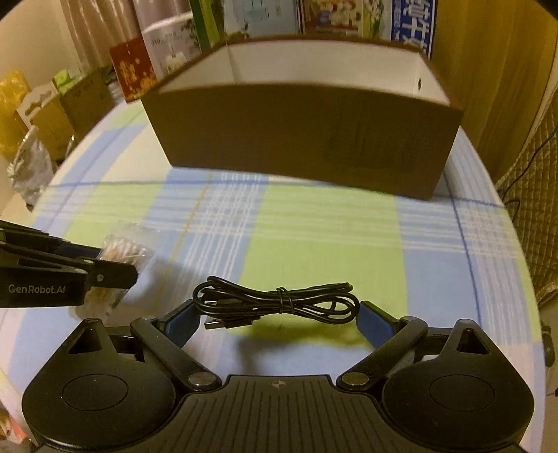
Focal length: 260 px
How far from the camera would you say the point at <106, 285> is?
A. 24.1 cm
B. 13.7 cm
B. 13.7 cm
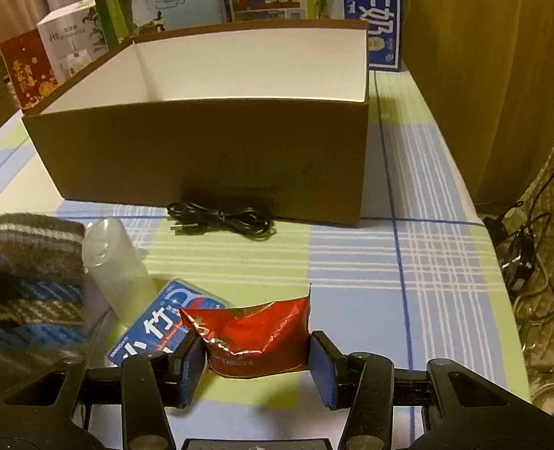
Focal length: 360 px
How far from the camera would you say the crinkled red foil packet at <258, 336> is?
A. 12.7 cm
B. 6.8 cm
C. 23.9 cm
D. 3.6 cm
A. 12.7 cm
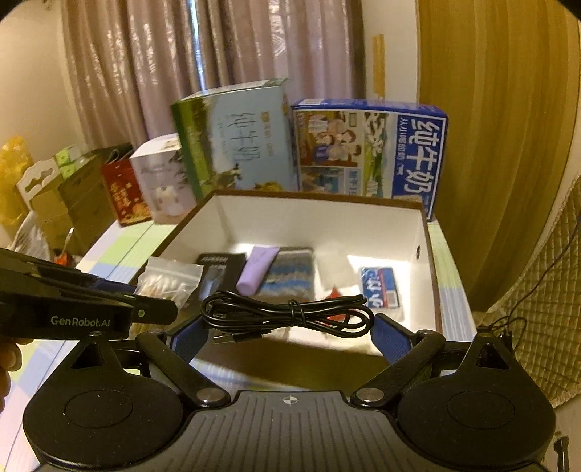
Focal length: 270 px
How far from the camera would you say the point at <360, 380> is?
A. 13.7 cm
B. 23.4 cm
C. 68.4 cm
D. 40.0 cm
B. 23.4 cm
